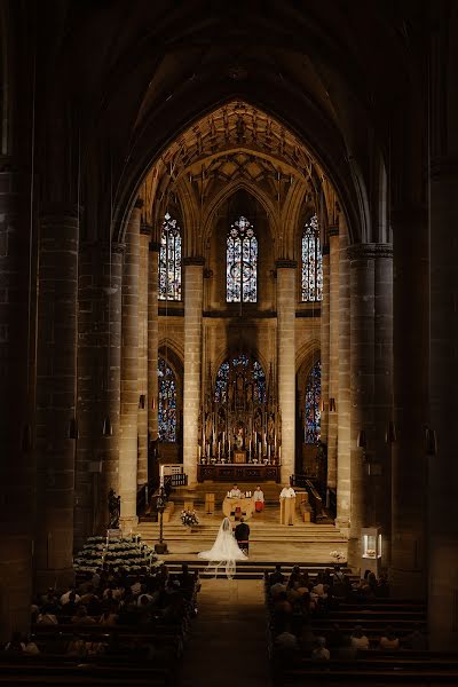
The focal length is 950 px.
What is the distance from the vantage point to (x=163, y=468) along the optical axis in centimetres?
3981

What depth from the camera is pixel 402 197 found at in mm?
23109

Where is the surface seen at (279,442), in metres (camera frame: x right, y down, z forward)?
(2.42, 4.71, 45.38)

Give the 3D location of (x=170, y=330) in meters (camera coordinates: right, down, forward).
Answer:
(-3.12, -0.70, 50.47)

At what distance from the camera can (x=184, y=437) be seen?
45.3 m

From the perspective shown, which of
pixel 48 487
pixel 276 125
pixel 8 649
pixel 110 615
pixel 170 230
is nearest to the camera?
pixel 8 649

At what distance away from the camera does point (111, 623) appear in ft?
56.8

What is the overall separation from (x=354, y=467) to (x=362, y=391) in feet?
7.59

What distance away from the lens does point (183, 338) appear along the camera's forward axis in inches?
1986

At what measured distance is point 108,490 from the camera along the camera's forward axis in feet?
95.9

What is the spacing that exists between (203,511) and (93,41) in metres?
19.6

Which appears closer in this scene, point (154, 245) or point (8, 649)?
point (8, 649)

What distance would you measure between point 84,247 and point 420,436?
501 inches

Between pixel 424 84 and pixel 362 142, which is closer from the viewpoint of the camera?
pixel 424 84

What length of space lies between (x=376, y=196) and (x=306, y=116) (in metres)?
4.14

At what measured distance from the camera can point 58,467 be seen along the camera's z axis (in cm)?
2266

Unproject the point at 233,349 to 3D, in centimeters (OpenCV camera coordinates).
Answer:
(21, 33, 5038)

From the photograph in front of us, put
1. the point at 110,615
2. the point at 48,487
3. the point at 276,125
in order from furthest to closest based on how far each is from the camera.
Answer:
1. the point at 276,125
2. the point at 48,487
3. the point at 110,615

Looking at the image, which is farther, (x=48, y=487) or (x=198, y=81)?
(x=198, y=81)

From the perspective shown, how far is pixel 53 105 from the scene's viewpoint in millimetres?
23891

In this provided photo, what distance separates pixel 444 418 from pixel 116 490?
14.9 metres

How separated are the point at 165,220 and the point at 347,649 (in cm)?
3760

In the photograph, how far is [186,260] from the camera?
4738cm
